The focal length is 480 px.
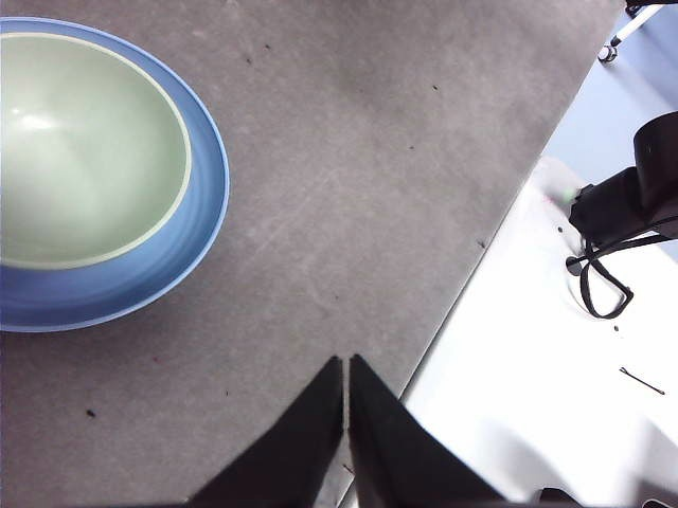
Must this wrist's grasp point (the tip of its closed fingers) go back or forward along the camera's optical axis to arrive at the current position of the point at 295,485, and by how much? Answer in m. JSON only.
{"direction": "back", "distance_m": 0.053}

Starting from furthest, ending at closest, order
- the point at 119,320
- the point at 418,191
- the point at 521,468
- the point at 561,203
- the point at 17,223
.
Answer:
the point at 561,203 → the point at 418,191 → the point at 521,468 → the point at 119,320 → the point at 17,223

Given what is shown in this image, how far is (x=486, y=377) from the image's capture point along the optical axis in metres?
0.384

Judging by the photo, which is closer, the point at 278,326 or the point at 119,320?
the point at 119,320

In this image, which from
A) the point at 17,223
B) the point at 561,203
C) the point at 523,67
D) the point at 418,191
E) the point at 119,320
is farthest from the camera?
the point at 523,67

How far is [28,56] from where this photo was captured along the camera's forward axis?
0.831 feet

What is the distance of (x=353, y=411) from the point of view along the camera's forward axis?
103 millimetres

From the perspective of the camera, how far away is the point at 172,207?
0.865 ft

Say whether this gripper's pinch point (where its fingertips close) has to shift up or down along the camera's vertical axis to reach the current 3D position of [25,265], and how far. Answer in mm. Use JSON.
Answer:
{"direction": "up", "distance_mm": 25}

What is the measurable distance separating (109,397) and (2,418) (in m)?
0.051

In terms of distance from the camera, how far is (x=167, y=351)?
29.5cm

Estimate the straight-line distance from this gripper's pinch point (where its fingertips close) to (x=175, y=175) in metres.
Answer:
0.193

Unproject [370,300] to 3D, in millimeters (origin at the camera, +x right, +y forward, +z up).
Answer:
(18, 365, -35)

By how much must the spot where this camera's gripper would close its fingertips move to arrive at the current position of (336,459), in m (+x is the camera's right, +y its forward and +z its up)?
(-0.008, 0.193, -0.105)

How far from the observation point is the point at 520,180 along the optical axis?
0.478 meters

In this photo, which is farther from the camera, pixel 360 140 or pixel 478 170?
pixel 478 170

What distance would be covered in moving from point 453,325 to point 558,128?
0.942ft

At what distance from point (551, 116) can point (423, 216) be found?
0.232 meters

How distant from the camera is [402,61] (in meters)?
0.463

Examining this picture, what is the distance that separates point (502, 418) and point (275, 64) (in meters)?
0.338

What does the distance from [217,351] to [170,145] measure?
5.11 inches

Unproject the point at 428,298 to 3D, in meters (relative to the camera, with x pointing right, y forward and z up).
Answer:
(0.066, 0.387, -0.036)

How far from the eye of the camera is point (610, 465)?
0.407 m

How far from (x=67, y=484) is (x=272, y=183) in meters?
0.225

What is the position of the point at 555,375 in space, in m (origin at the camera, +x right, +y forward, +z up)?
(0.178, 0.414, -0.103)

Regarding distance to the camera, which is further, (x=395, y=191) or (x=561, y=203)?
(x=561, y=203)

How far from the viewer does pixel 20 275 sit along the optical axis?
0.239m
